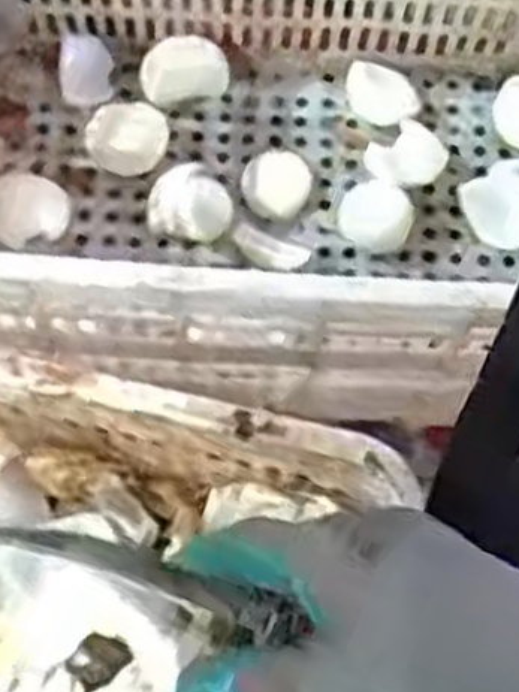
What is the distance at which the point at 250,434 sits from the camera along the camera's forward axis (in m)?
0.593

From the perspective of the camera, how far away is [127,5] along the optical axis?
948mm

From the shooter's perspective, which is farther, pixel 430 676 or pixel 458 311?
pixel 458 311

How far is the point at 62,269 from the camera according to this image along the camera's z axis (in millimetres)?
609

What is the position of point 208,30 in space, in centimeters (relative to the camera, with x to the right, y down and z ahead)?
(-4.3, -26.6, 97.1)

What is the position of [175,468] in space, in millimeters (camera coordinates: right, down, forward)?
(-49, 72, 685)

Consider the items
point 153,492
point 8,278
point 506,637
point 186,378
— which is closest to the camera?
point 506,637

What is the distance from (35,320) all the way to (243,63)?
1.322 feet

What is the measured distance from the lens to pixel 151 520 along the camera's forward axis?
26.50 inches

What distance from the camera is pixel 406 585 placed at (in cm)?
39.1

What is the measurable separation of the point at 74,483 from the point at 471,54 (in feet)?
1.835

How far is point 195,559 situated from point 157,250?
1.668 ft

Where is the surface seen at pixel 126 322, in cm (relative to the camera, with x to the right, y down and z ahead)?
(-7.9, -1.5, 69.1)

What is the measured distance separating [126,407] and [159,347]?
11.9cm

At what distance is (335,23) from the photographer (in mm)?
963

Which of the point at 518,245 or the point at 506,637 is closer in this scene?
the point at 506,637

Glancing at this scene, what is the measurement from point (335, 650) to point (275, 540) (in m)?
0.053

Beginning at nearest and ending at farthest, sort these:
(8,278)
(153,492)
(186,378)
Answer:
(8,278) < (153,492) < (186,378)

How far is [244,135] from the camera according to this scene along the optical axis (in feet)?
3.212

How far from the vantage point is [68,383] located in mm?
602

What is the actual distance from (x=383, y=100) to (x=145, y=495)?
0.446 m

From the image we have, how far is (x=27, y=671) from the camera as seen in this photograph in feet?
2.128

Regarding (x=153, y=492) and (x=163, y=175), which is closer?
(x=153, y=492)
